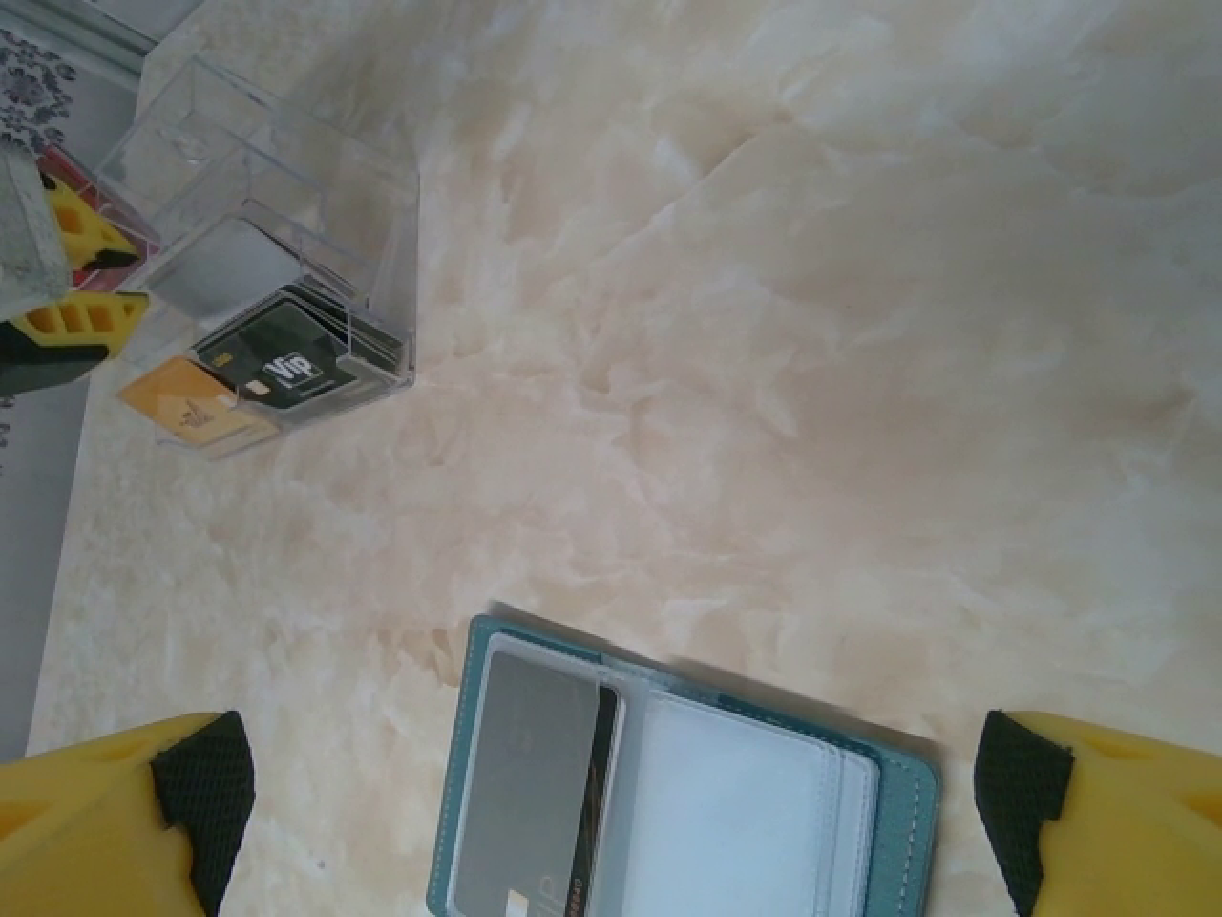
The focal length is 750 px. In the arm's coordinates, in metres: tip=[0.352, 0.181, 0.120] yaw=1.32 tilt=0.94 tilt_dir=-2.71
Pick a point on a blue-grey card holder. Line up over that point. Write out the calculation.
Blue-grey card holder: pixel (898, 849)
Spot straight below the gripper: (917, 697)
Error right in the image ≈ -0.005 m
Error up in the image ≈ -0.032 m
Image right, in the arm's axes = (cos(yaw), sin(yaw)) = (cos(1.32), sin(1.32)) = (0.248, 0.969)
Image up, in the arm's axes = (-sin(yaw), cos(yaw)) = (-0.969, 0.248)
Move = error right × image right + error up × image up = -0.005 × (0.248, 0.969) + (-0.032) × (-0.969, 0.248) = (0.030, -0.013) m
Goal = tip + move = (0.352, 0.181) + (0.030, -0.013) = (0.382, 0.168) m
Distance to move = √(0.030² + (-0.013)²) = 0.033 m
Lined up before the move (within 0.02 m)? 0.033 ≥ 0.02, so no
